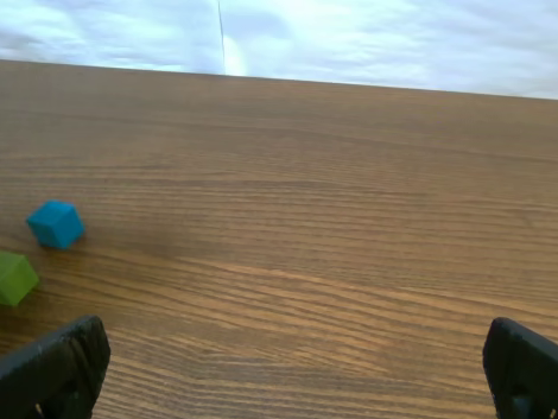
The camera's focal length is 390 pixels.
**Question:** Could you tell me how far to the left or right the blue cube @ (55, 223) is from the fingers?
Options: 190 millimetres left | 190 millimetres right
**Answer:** 190 millimetres left

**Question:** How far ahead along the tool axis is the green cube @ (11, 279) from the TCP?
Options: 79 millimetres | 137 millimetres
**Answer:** 137 millimetres

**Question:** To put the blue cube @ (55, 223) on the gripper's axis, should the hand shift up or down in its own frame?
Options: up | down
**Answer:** down

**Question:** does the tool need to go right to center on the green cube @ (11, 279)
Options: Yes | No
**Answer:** No

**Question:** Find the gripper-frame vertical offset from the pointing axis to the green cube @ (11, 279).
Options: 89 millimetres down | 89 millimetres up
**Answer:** 89 millimetres down

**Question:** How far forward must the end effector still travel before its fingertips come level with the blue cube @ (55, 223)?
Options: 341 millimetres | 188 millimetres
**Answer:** 188 millimetres

